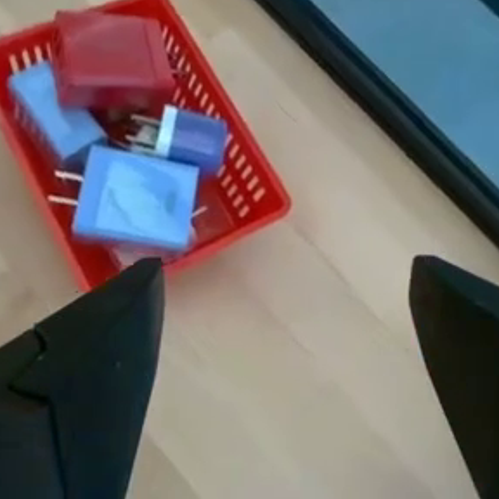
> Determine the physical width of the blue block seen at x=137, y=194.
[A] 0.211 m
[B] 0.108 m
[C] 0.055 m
C
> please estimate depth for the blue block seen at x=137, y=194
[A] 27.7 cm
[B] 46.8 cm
A
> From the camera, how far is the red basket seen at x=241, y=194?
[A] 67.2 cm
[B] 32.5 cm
B
